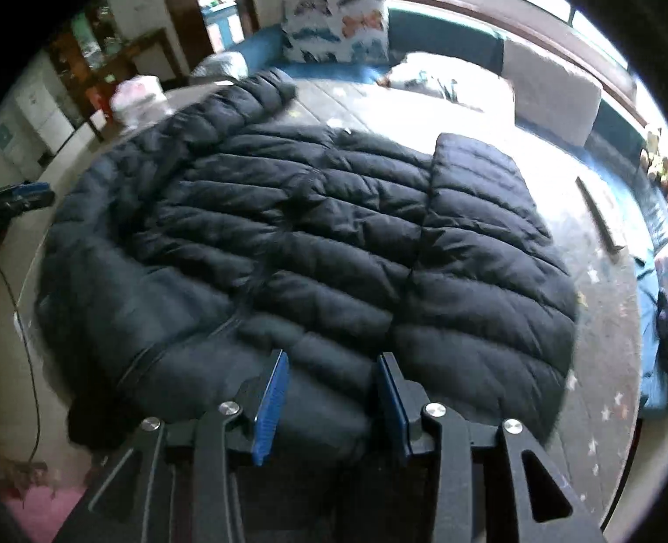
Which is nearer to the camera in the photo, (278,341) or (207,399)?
(207,399)

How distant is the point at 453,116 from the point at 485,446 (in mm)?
455

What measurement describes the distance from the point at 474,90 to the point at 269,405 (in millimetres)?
1329

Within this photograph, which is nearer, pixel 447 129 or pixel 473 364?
pixel 473 364

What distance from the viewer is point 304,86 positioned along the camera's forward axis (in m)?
0.412

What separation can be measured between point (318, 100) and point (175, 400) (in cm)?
45.1

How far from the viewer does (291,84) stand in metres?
0.360

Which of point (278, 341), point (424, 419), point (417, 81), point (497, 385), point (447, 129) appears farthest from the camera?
point (417, 81)

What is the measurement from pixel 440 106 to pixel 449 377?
44.4 cm

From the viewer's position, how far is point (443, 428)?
61mm

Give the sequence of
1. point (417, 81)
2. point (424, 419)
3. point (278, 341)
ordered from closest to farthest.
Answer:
point (424, 419) < point (278, 341) < point (417, 81)

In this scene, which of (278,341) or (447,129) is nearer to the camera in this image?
(278,341)

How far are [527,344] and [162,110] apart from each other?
725 mm

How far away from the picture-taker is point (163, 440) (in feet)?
0.174

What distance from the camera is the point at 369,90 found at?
39.8cm

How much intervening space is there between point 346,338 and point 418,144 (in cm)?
29.2

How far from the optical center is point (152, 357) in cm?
11.9

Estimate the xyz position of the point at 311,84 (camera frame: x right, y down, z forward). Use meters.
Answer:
(-0.040, -0.358, 0.417)

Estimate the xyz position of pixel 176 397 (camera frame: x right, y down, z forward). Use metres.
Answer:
(-0.080, 0.063, 0.107)

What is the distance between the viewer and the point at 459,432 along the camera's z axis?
0.059 m

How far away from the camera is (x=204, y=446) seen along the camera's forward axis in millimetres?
52

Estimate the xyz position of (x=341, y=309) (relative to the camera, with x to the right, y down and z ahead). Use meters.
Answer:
(0.005, 0.023, 0.158)

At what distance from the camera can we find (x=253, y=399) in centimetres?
7.6
